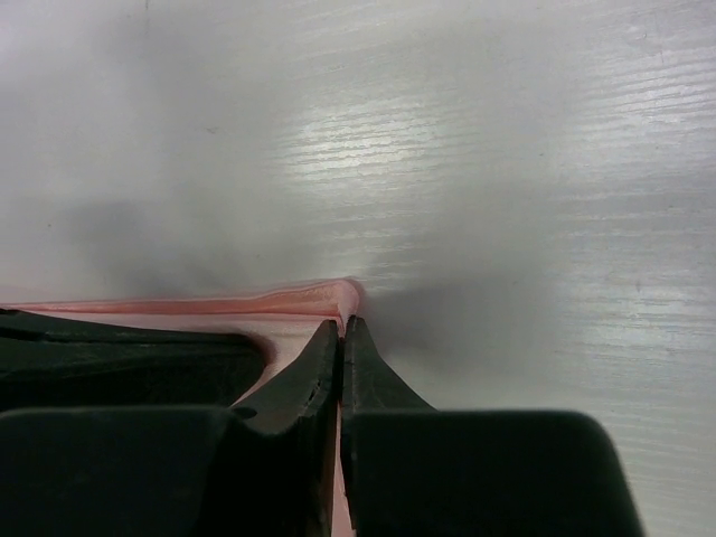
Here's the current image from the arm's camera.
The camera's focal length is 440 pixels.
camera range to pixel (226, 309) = 169 mm.
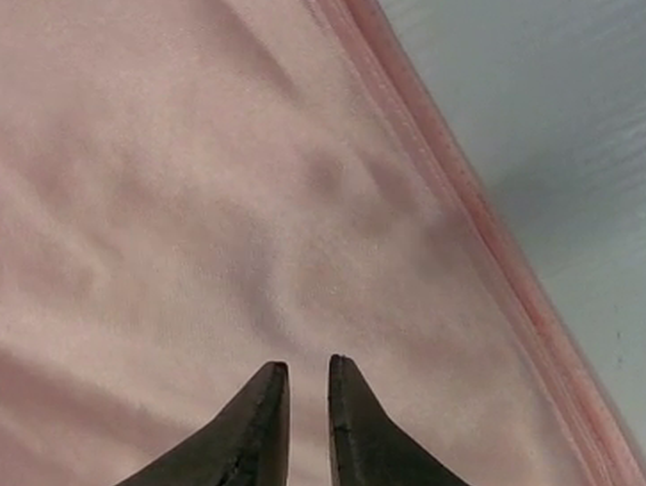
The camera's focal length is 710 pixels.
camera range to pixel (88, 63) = 189 mm.
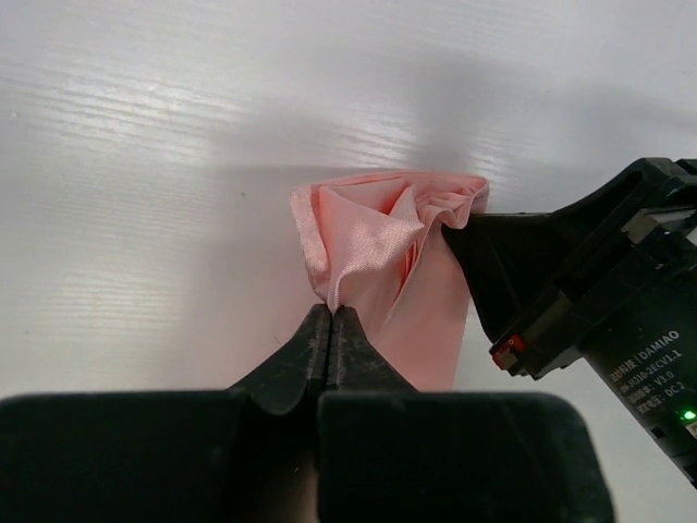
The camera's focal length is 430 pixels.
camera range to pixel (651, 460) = 354 mm.
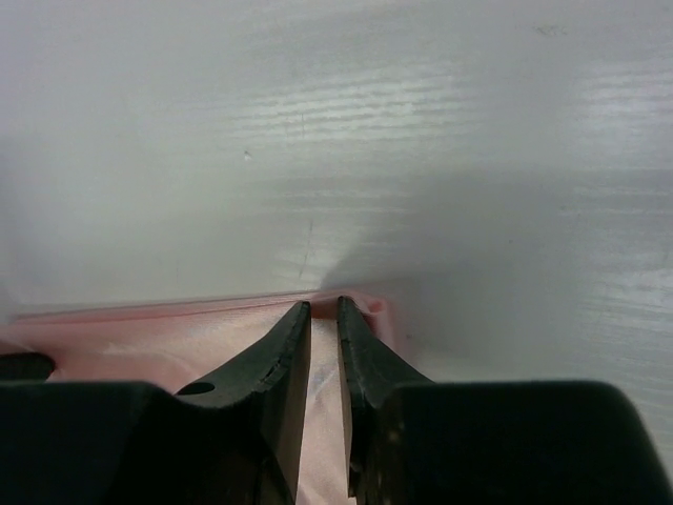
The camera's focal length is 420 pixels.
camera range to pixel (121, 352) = 206 mm.
